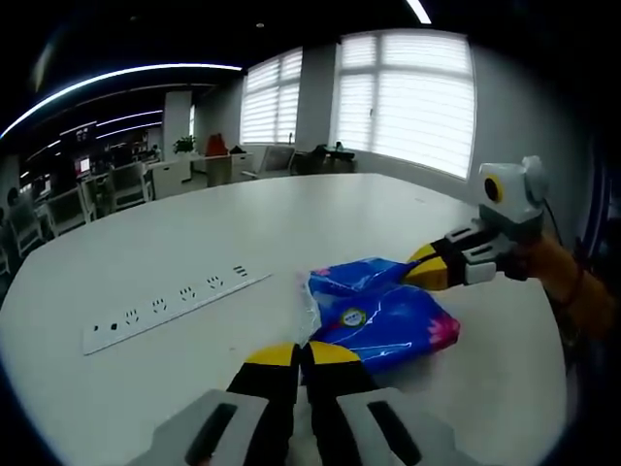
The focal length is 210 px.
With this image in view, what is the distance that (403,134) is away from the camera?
1.74 m

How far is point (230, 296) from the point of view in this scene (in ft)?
0.78

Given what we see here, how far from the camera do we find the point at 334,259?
0.34m

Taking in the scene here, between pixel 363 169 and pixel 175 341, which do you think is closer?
pixel 175 341

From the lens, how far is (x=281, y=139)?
3087mm

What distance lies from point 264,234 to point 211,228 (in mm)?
123

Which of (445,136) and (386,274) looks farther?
(445,136)

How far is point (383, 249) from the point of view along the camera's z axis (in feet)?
1.25

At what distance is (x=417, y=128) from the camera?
1.61 metres

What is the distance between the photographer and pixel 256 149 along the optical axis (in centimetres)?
328.8

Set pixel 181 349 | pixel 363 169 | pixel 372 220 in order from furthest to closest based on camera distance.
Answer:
pixel 363 169 > pixel 372 220 > pixel 181 349

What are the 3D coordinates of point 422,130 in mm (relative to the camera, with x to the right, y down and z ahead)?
(1150, -1170, 1578)

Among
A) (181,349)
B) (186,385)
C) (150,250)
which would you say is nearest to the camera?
(186,385)

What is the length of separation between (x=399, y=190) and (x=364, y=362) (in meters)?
1.09

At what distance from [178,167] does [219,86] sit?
3448mm

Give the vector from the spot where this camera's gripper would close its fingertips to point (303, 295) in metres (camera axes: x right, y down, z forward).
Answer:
(-0.003, 0.010, 0.130)

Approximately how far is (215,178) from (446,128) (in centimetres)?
333.6

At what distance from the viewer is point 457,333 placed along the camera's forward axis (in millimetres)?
119

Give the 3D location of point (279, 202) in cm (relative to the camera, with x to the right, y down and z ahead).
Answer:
(-8.3, -13.3, 59.5)

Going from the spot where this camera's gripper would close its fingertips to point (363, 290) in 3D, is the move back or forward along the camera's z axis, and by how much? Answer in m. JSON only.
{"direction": "forward", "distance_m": 0.030}

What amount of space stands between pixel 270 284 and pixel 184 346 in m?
0.14

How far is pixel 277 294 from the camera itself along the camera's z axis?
251 millimetres

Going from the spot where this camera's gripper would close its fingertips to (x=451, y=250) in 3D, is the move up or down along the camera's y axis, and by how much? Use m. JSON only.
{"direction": "up", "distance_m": 0.047}

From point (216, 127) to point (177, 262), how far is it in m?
5.63

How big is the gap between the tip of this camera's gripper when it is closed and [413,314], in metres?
0.08

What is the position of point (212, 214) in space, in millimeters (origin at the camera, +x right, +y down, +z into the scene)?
(-244, -84, 478)

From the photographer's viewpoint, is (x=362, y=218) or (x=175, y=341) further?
(x=362, y=218)
